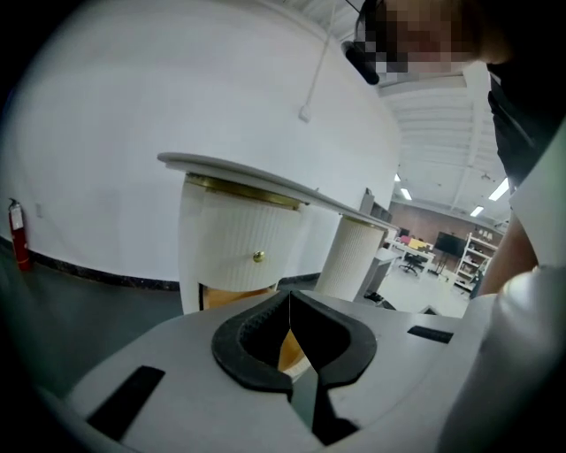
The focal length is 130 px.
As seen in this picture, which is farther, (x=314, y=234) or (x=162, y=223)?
(x=314, y=234)

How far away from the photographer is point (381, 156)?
1.361m

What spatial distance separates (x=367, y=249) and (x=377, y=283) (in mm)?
1348

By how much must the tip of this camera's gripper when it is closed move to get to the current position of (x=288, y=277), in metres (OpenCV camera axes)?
(0.033, 0.415, 1.056)

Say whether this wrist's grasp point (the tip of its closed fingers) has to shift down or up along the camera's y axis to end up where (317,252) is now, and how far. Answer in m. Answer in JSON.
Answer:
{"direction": "down", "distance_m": 0.207}

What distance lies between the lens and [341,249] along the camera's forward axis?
744mm

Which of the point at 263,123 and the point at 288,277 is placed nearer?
the point at 263,123

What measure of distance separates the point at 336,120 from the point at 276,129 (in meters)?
0.580

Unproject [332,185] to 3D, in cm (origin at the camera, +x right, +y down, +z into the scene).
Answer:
(40.3, -34.2, 106.4)

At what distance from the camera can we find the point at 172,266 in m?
0.655

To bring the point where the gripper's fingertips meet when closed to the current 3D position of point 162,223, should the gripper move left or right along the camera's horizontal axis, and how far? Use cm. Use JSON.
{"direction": "left", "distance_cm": 66.1}

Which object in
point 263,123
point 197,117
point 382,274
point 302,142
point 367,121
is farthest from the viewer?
point 382,274

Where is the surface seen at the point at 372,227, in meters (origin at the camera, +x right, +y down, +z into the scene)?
(0.482, 0.011, 0.650)

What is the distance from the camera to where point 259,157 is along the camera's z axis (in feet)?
2.345

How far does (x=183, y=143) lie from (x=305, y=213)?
2.961 feet

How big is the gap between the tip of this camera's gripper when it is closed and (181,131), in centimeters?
81.0

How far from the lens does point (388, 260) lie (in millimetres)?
1307

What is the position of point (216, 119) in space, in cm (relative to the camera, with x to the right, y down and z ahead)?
(-34.8, -54.5, 53.4)

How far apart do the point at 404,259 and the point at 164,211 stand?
19.299 ft

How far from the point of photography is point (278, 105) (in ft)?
2.141

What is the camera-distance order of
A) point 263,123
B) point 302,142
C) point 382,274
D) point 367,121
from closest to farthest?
1. point 263,123
2. point 302,142
3. point 367,121
4. point 382,274

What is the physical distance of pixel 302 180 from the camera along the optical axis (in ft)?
2.966

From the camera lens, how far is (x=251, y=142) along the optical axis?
0.662 metres

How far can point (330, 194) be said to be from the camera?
3.547 feet

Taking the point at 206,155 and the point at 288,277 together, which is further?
the point at 288,277

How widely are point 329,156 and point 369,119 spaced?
2.754ft

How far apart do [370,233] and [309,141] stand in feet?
2.356
